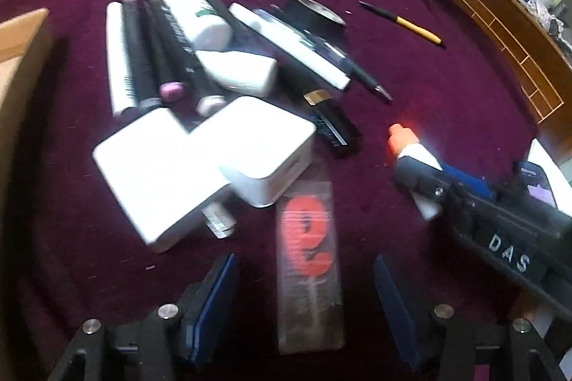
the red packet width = 3.1 cm.
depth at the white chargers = 11.9 cm.
